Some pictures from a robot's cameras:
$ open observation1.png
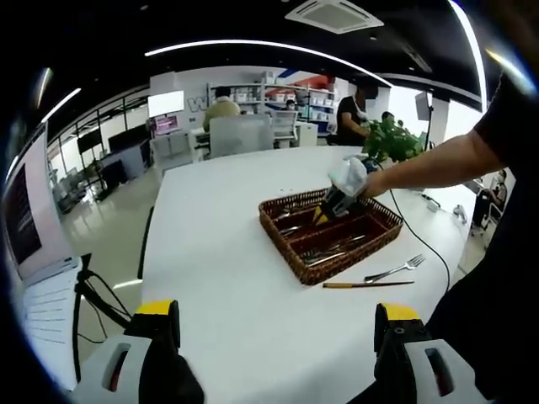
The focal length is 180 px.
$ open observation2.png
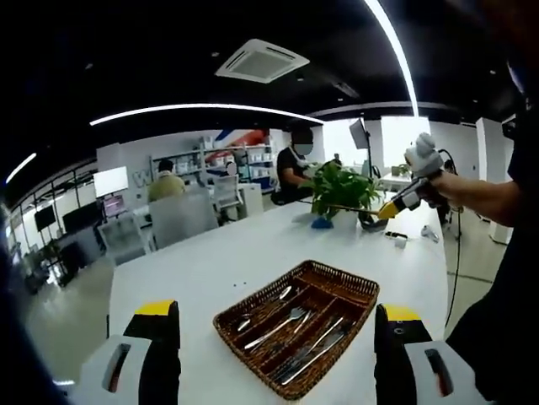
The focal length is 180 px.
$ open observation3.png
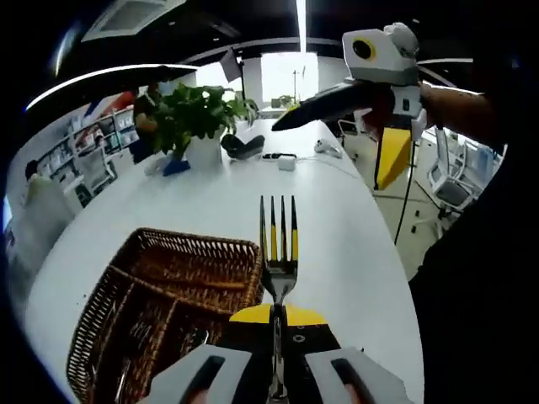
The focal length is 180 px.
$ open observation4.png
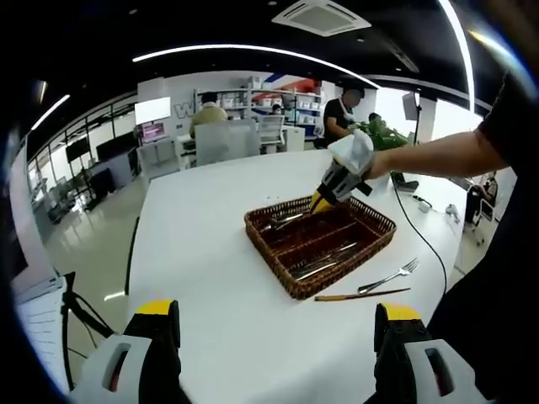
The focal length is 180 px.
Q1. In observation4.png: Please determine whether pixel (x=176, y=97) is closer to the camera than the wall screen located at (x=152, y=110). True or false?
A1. false

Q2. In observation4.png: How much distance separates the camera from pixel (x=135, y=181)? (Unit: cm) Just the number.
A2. 286.4

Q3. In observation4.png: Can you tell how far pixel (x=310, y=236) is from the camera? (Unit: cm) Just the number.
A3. 44.6

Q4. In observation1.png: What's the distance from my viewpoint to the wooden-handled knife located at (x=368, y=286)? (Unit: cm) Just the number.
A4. 32.1

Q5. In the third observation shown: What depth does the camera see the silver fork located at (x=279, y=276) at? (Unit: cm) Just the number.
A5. 12.9

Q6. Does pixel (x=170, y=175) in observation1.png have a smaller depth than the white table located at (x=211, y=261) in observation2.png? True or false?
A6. false

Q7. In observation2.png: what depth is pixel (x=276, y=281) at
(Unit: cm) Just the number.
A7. 47.3

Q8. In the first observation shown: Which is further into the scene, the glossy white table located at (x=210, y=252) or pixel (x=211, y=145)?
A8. pixel (x=211, y=145)

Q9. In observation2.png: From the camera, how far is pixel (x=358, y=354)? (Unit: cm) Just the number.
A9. 26.0

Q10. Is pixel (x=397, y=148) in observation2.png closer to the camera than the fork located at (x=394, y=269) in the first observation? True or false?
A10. false

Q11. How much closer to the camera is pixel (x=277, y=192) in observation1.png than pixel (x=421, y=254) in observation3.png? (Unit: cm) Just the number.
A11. 44.1

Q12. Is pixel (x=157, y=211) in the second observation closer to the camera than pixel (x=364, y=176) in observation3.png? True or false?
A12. true

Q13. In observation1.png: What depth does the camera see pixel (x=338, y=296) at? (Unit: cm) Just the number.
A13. 30.8

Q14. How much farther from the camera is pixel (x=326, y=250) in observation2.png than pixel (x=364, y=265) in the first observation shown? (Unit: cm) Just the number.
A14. 32.6

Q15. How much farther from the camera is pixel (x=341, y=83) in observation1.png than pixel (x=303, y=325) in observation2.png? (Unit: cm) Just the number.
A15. 381.2

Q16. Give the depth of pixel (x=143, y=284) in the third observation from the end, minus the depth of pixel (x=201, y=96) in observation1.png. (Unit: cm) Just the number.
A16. -285.7

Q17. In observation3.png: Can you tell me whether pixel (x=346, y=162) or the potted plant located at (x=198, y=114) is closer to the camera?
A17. potted plant located at (x=198, y=114)

